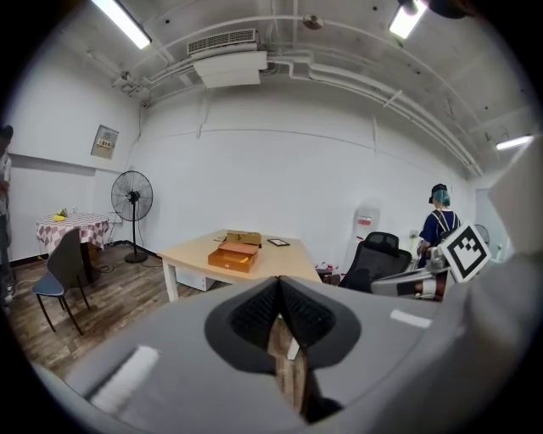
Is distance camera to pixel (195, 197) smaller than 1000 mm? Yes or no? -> No
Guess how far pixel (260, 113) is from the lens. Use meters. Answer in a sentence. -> Seen from the camera, pixel (260, 113) lies at a depth of 1.533 m.
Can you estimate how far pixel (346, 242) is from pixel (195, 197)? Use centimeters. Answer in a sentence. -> The estimated distance from pixel (346, 242) to pixel (195, 197) is 214.2 cm.
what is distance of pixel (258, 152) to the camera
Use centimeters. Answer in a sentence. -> Measured from the camera, pixel (258, 152) is 155.0 cm away.
